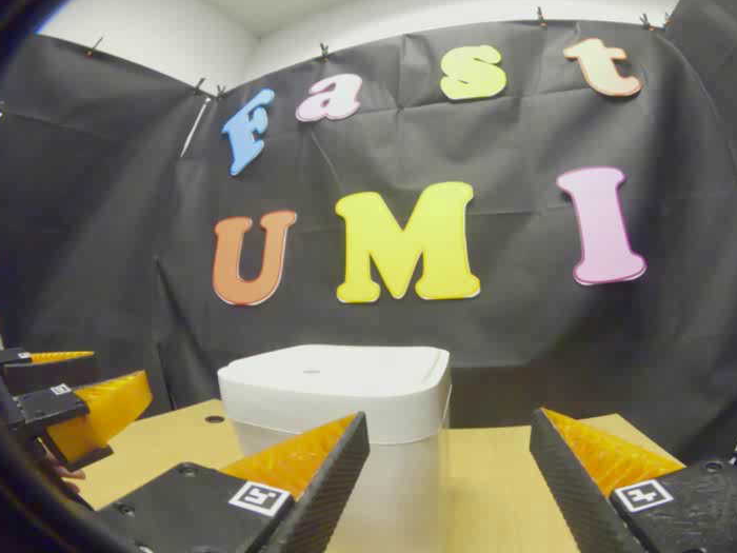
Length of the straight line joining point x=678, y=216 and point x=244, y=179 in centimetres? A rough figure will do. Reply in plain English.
123 cm or so.
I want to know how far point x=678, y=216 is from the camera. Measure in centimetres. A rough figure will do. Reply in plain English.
Somewhere near 49 cm.
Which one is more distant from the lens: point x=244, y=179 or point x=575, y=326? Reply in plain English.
The more distant is point x=244, y=179.
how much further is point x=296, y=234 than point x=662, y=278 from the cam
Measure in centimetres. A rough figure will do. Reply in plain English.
About 40 cm further away.
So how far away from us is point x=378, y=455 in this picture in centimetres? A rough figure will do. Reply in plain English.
22 cm, roughly.
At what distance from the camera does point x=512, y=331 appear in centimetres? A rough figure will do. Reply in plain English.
I'd say 65 cm.
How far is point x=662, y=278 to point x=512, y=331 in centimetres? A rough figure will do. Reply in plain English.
Close to 37 cm.
